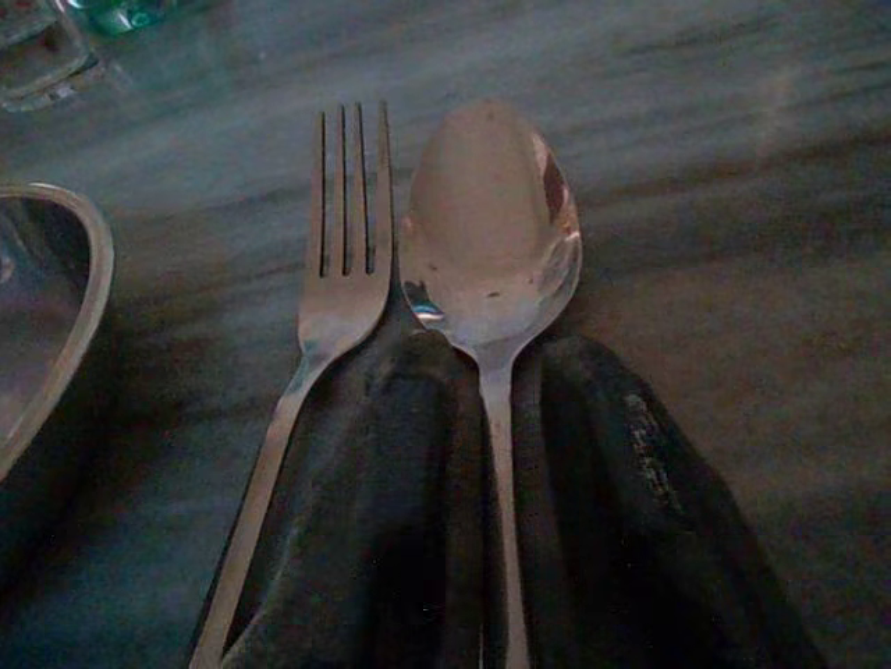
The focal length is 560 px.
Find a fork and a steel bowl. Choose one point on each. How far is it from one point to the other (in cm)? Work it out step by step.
Fork: at (344, 291), depth ~ 12.0 cm
Steel bowl: at (57, 251), depth ~ 12.7 cm
Gap in the image plane ~ 6.7 cm
Depth gap = 12.7 - 12.0 = 0.7 cm
Distance = sqrt(gap in the image plane**2 + depth gap**2) = sqrt(6.7**2 + 0.7**2) = 6.7 cm
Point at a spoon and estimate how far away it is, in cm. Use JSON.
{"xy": [490, 237], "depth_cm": 12.5}
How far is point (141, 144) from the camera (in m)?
0.20
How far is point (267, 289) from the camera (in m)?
0.13
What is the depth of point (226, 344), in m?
0.12
